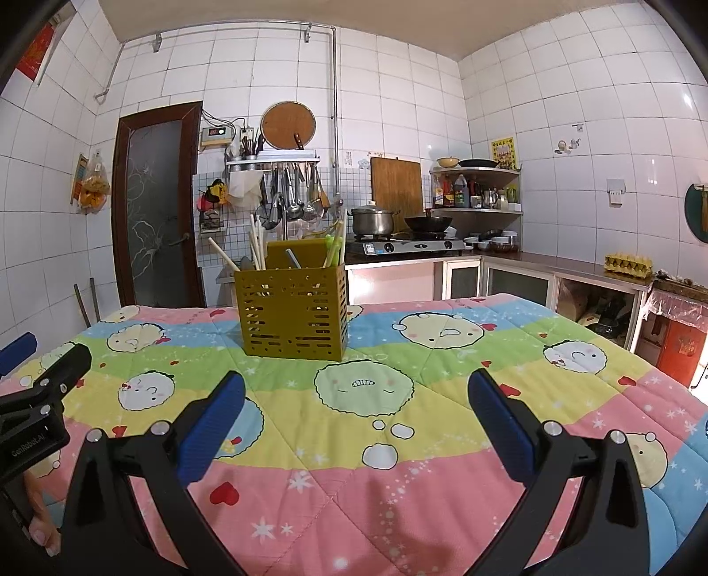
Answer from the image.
Prompt: Please report how much more distance separates the camera from the spot at (x=436, y=116) than from the spot at (x=267, y=509). A rough figure will do.
Response: Around 183 centimeters

Prompt: What is the depth value of the spot at (x=367, y=180)? A rough figure will do.
Response: Around 183 centimeters

Prompt: How long would a straight line from the spot at (x=271, y=144) to the spot at (x=367, y=180) be? A rough figure will do.
Response: Around 72 centimeters

Prompt: How far is it from the spot at (x=576, y=178) over to the spot at (x=436, y=116)? A rough figure will do.
Response: Around 130 centimeters

Prompt: Please report the distance between the lens and the spot at (x=576, y=178). A rough figure will do.
Response: Around 129 centimeters

Prompt: Is the spot at (x=271, y=144) less than 100 centimeters away from where the picture was taken?
Response: Nope

Prompt: Checking: how far is the spot at (x=356, y=254) from my camera right now? A rough figure will do.
Response: Around 152 centimeters

Prompt: camera to the spot at (x=181, y=195) distance pls
A rough figure will do.
Response: Around 140 centimeters

